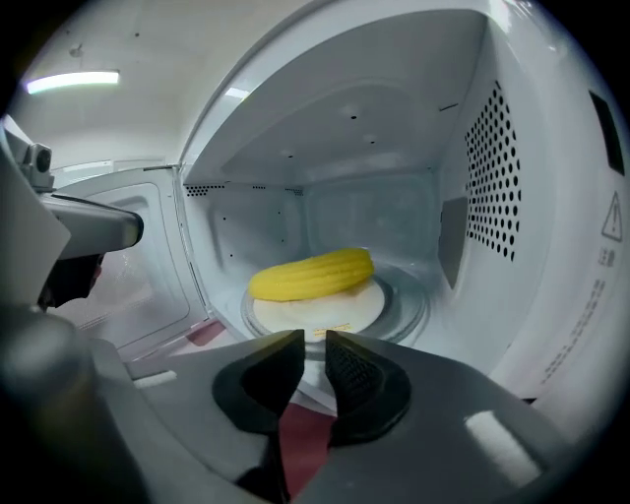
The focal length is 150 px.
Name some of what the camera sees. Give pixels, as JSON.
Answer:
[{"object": "yellow corn", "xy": [313, 274]}, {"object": "white plate", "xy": [339, 311]}]

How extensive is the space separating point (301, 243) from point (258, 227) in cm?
12.2

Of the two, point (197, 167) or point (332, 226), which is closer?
point (197, 167)

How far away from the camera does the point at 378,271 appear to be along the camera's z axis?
240mm

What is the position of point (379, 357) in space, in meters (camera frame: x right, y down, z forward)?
(0.032, 0.050, 0.061)

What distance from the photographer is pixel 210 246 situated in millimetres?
193

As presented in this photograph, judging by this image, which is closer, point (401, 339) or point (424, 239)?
point (401, 339)

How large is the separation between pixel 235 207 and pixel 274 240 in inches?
4.22

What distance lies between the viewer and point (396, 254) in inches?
10.72

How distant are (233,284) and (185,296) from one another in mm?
77

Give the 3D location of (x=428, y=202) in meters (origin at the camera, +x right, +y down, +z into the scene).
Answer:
(0.197, -0.092, 0.212)

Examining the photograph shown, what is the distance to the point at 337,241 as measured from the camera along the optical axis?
0.340m

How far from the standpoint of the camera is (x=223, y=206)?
0.677 feet

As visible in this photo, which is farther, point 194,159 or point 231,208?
point 231,208

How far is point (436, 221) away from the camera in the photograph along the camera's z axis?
20.8 cm

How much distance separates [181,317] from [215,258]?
0.351ft

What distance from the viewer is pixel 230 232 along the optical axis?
223 millimetres

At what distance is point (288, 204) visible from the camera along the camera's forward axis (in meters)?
0.327
